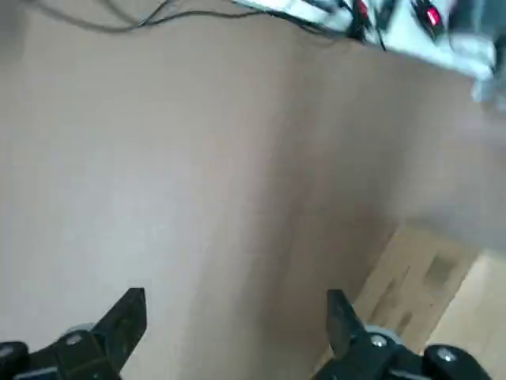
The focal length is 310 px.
To center the gripper on the box seen at (427, 289), go left or right?
[1] right [2] left
[1]
How far is it, along the gripper's heading, from the fingertips to the box seen at (427, 289)?
[1] 13.9cm [2] 30.4cm
[2]
